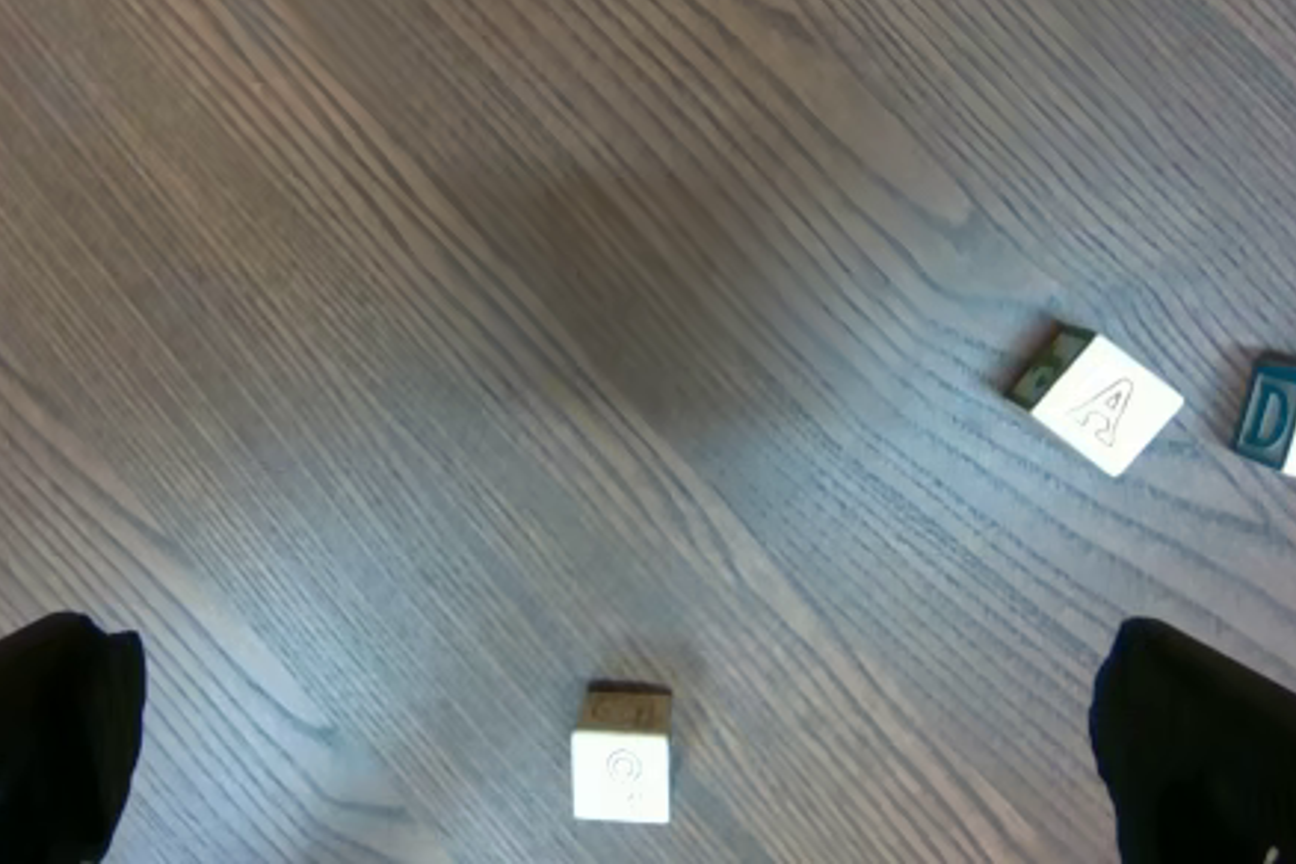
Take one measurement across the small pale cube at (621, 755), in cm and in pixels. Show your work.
Actual size ≈ 3.0 cm
Opposite edges: (572, 754), (666, 757)
Apparent size = √((666 - 572)² + (757 - 754)²) = 94 px
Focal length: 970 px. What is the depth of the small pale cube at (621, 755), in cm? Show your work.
Distance from the camera = focal length × actual size / apparent size = 970 × 3.0 / 94 = 31.0 cm
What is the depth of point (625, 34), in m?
0.314
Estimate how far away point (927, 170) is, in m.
0.304
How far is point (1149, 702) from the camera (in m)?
0.084
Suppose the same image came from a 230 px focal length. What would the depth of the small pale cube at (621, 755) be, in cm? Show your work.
Distance from the camera = focal length × actual size / apparent size = 230 × 3.0 / 94 = 7.3 cm
